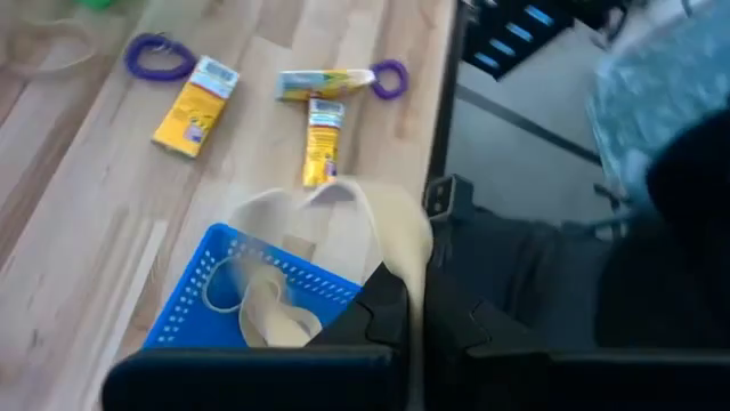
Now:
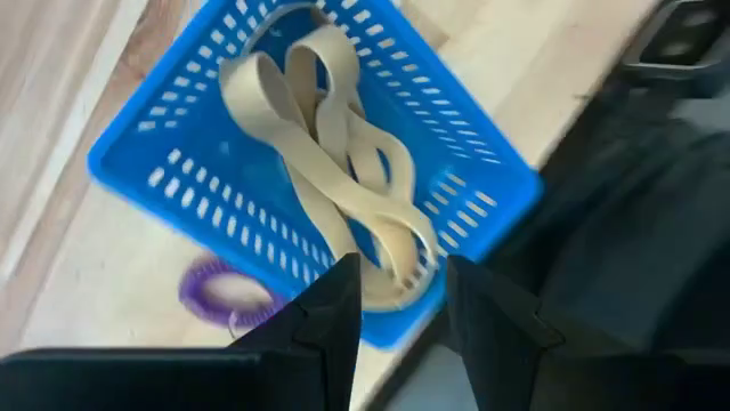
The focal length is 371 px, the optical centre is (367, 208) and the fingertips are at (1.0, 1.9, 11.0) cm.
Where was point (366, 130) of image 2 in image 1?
[289, 310]
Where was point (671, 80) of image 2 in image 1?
[444, 221]
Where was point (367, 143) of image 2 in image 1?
[291, 318]
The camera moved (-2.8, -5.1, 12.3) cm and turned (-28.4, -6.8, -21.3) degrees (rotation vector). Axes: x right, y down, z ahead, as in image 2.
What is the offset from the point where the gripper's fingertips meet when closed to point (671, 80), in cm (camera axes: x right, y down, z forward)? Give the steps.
Match in image 1: (444, 221)
Lens distortion: small
Without the rotation = (444, 221) rotated by (28.4, 6.8, 21.3) degrees = (526, 68)
Parallax in x = 526 − 671 = -145 px
Pixels from centre = 526 − 367 = 159 px
Depth = (focal length × move right − pixels from centre × move ahead) / parallax = (371 × (-2.8) − 159 × 12.3) / (-145) = (-1038.8 − 1955.7) / (-145) = -2994.5 / (-145) = 20.7 cm
Right of the camera ≈ 17.2 cm
Down from the camera ≈ -7.2 cm
Offset = (right, down, depth) − fingertips = (17.2, -7.2, 20.7) − (1.0, 1.9, 11.0) = (16.2, -9.1, 9.7) cm
Between the fingers? no
